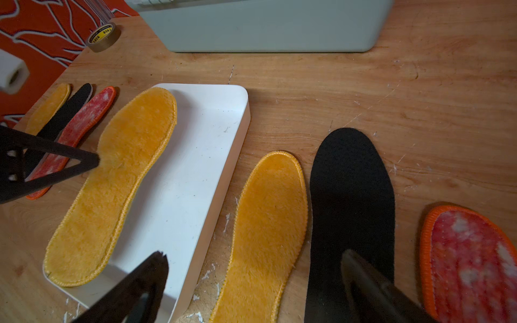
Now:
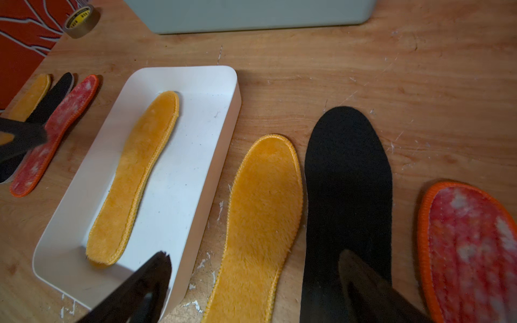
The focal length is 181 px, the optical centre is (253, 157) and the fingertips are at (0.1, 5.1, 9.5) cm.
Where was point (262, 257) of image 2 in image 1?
[267, 271]
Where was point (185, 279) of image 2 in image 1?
[190, 289]
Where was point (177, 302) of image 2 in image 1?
[180, 313]
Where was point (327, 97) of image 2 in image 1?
[332, 118]
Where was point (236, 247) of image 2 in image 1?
[241, 260]
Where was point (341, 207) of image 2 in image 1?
[345, 224]
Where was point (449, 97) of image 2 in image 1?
[449, 124]
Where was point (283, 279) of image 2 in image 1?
[287, 294]
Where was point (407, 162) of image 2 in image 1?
[409, 185]
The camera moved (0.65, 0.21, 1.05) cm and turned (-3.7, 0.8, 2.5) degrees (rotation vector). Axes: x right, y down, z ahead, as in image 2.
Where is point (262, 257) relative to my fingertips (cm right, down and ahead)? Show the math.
In image 1: (267, 271)
Lens distortion: small
Without the rotation = (267, 271) rotated by (3.7, -0.8, -2.5) degrees = (269, 255)
Parallax in x = 269 - 262 = 7 px, too small to triangulate
Depth ~ 18.1 cm
Right of the camera ~ 1.0 cm
Down from the camera ~ 9.3 cm
Offset = (right, down, depth) - fingertips = (1.0, 9.3, 18.1) - (0.1, 5.1, 9.5) = (0.9, 4.2, 8.6) cm
Between the fingers? no
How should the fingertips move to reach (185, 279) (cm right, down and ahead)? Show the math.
In image 1: (190, 289)
Lens distortion: small
Without the rotation = (190, 289) rotated by (3.7, -0.8, -2.5) degrees = (195, 275)
Parallax in x = 195 - 185 = 10 px
Pixels from centre = 195 - 253 = -58 px
Depth = (focal length * move right - pixels from centre * move ahead) / parallax = (181 * 0.65 - (-58) * 1.05) / 10 = (117.65 - (-60.9)) / 10 = 178.55 / 10 = 17.9 cm
Right of the camera ~ -6.6 cm
Down from the camera ~ 11.2 cm
Offset = (right, down, depth) - fingertips = (-6.6, 11.2, 17.9) - (0.1, 5.1, 9.5) = (-6.7, 6.1, 8.4) cm
Between the fingers? no
